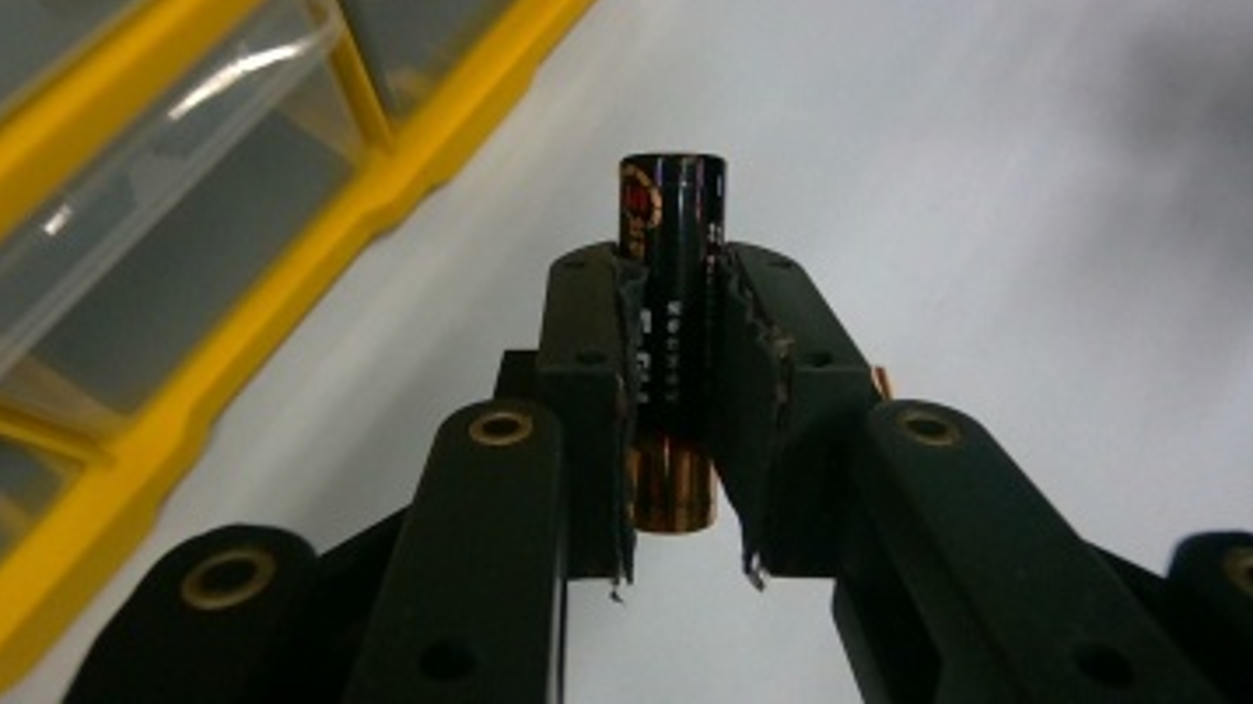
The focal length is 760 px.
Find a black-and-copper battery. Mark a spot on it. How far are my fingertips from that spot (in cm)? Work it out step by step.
Where the fingertips would meet: at (667, 328), depth ≈ 11.2 cm
Black-and-copper battery: at (673, 183), depth ≈ 8.8 cm
Forward = object depth - fingertip depth = 8.8 - 11.2 = -2.4 cm
Right of the fingertips ≈ -0.2 cm
Down from the fingertips ≈ -1.8 cm
Straight-line distance = √(forward² + right² + down²) = √((-2.4)² + (-0.2)² + (-1.8)²) = 3.0 cm
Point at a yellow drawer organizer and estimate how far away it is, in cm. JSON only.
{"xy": [281, 26], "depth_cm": 17.1}
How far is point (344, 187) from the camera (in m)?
0.240
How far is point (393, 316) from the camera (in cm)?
25.0
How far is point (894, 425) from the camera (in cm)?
6.6
